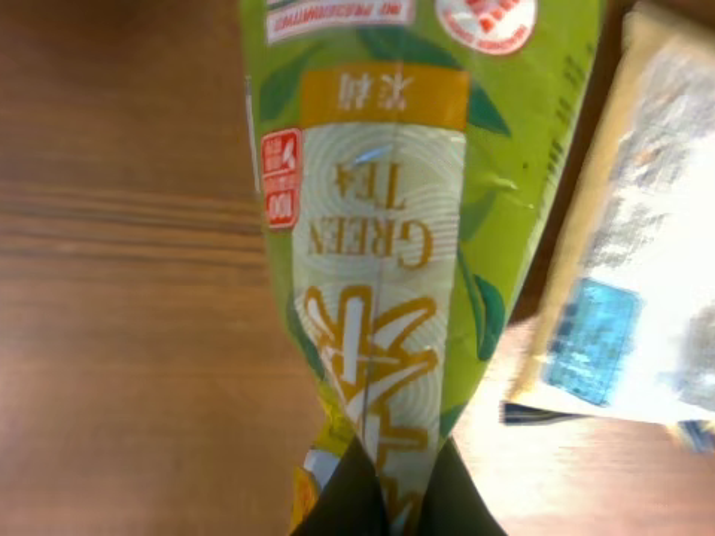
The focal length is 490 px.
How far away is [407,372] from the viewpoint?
7.0 centimetres

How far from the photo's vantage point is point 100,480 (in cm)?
31.1

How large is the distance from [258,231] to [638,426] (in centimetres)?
28.9

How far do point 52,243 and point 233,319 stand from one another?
0.10m

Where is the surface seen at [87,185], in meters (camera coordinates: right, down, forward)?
(-0.138, -0.043, 0.260)

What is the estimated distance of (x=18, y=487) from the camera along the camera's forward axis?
0.31m

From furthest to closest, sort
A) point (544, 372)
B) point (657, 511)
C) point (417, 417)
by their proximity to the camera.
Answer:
point (657, 511), point (544, 372), point (417, 417)

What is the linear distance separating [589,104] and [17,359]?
13.75 inches

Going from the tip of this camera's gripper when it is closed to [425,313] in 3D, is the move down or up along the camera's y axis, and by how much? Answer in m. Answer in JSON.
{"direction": "up", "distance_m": 0.028}

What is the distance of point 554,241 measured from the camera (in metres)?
0.28

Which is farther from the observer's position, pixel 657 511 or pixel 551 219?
pixel 657 511

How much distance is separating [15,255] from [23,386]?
78 millimetres

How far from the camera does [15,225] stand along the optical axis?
0.867ft

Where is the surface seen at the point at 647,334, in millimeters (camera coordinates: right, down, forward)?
(163, 37, 258)

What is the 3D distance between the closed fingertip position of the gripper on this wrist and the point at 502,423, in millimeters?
248

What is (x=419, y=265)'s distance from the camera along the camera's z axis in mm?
70

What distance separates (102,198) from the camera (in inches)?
10.32

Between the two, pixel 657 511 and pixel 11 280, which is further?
pixel 657 511

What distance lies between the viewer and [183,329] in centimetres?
28.5

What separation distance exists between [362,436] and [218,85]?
223mm

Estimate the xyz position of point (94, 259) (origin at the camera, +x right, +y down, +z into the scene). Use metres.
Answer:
(-0.140, -0.004, 0.271)

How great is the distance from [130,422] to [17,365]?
2.68 inches

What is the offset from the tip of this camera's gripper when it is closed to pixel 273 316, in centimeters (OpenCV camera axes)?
(-5.6, -0.7, 19.0)

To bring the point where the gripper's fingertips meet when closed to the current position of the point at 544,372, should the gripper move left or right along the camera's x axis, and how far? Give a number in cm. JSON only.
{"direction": "right", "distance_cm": 9.7}

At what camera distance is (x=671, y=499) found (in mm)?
343

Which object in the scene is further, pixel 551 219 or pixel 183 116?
pixel 551 219

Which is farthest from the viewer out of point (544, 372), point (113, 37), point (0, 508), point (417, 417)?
point (0, 508)
